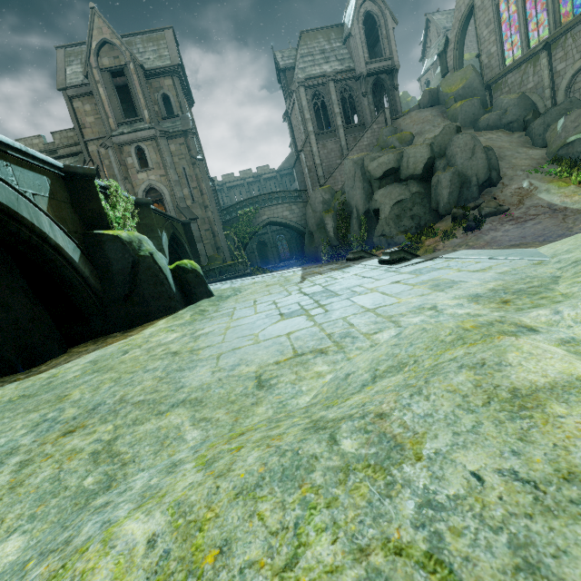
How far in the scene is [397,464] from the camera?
1053mm

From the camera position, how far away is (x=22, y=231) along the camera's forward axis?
6266 mm

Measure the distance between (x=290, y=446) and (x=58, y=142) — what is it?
115ft

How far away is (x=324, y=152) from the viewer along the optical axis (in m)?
32.0

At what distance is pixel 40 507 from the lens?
1.98 metres

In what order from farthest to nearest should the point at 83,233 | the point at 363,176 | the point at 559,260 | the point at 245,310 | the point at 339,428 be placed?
the point at 363,176, the point at 83,233, the point at 245,310, the point at 559,260, the point at 339,428

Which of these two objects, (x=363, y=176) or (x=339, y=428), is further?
(x=363, y=176)

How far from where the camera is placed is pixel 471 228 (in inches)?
637

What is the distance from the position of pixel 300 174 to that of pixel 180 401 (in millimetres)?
39216

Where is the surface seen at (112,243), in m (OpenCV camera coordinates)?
(-5.25, -1.38, 8.55)

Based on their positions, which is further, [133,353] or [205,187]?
[205,187]

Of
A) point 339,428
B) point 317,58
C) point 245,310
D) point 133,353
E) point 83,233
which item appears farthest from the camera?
point 317,58

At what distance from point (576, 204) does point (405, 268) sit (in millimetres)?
13325

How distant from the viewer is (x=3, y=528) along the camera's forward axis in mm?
1859

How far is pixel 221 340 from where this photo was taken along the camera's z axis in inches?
192

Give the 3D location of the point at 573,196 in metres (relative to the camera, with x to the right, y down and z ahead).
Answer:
(14.15, -4.70, 14.53)

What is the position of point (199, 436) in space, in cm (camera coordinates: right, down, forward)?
(-73, 116, 232)

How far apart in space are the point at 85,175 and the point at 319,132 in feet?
93.6

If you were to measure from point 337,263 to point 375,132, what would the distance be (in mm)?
24878

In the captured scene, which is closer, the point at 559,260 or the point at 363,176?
the point at 559,260

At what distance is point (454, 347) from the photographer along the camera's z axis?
1664mm

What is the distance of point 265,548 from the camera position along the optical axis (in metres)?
0.96

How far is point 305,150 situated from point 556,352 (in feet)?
113
